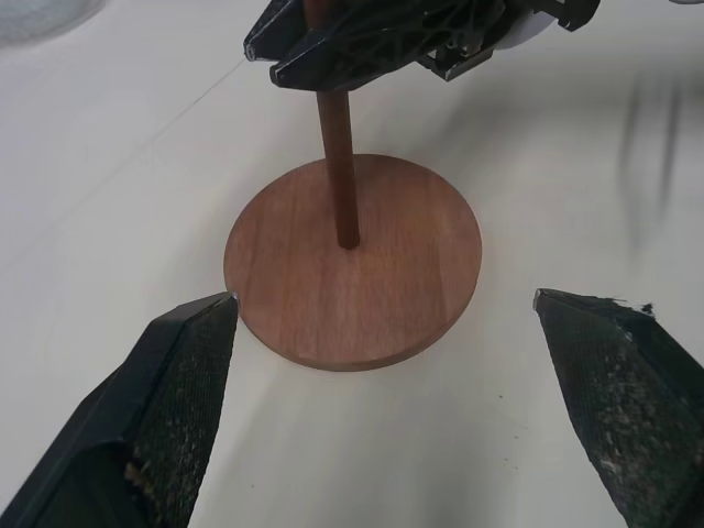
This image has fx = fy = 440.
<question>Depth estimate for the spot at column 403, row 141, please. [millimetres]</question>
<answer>296 mm.</answer>
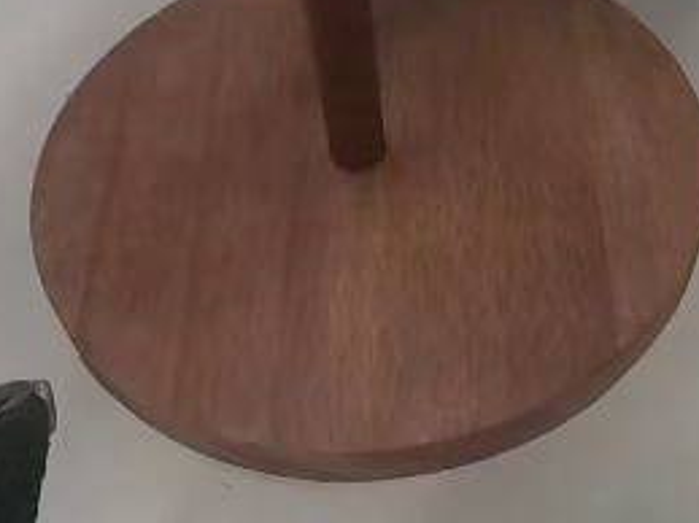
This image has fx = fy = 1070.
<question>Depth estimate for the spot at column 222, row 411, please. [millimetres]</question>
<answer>185 mm.</answer>
